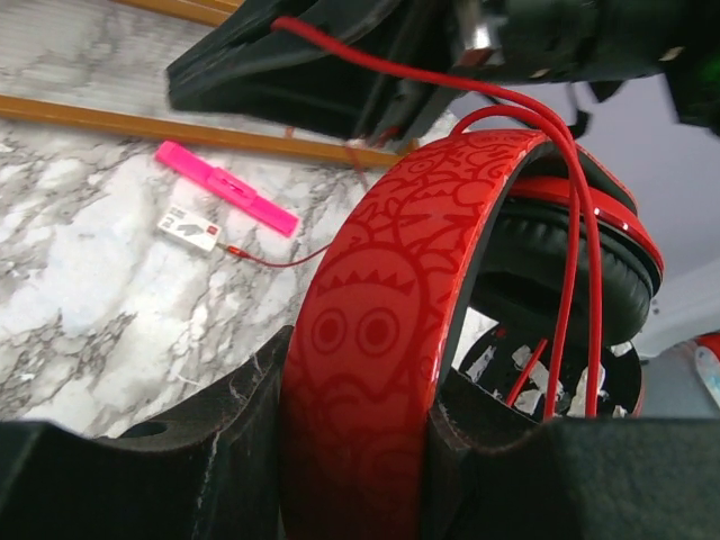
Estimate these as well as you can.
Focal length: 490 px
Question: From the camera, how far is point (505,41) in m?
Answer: 0.166 meters.

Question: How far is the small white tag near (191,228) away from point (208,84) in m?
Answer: 0.311 meters.

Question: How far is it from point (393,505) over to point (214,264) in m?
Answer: 0.435 meters.

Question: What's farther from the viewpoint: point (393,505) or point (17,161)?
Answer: Point (17,161).

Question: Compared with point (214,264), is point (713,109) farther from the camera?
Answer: No.

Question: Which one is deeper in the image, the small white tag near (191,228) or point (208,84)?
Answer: The small white tag near (191,228).

